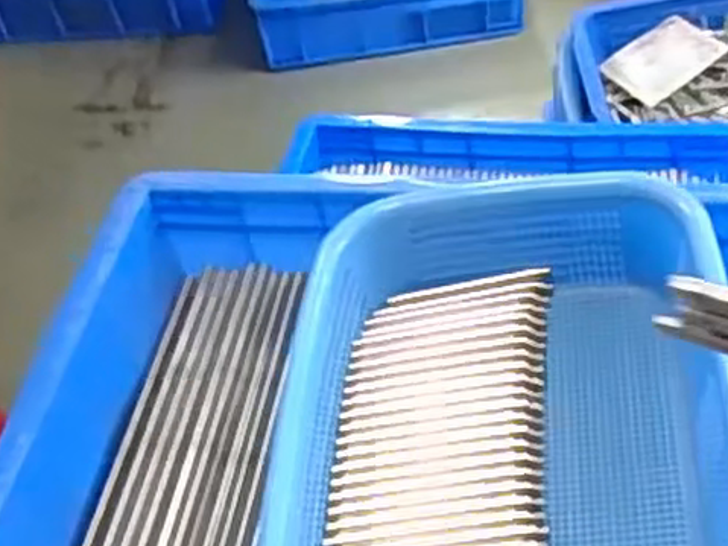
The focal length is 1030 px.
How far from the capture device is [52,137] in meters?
1.505

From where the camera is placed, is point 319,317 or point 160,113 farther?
point 160,113

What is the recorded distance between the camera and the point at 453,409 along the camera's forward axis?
1.664 ft

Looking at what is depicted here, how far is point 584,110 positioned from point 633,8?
13.7cm

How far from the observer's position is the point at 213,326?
1.971 feet

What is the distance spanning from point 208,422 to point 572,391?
194 millimetres

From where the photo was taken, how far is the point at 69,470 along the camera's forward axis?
52.4 cm

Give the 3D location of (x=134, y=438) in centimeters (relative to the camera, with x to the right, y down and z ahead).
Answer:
(-12.0, 8.8, 55.9)

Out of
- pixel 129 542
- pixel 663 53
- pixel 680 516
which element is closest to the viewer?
pixel 680 516

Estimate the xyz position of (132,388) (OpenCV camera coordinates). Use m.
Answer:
(-0.125, 0.063, 0.577)

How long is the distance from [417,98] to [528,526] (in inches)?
46.22

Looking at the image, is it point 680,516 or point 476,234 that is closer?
point 680,516

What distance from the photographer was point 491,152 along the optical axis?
3.044 ft

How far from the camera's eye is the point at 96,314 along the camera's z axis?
1.806 ft

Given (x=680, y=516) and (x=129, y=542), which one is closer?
(x=680, y=516)

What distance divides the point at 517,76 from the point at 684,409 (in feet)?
3.636

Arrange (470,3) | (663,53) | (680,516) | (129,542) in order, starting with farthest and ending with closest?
(470,3) > (663,53) > (129,542) > (680,516)

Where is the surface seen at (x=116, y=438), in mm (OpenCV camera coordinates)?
(-129, 88, 559)

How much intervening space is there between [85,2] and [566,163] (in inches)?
38.49

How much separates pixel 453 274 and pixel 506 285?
1.22 inches

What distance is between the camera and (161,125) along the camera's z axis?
4.876 feet

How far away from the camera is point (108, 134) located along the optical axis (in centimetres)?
146.7

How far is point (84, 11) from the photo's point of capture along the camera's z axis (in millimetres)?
1628
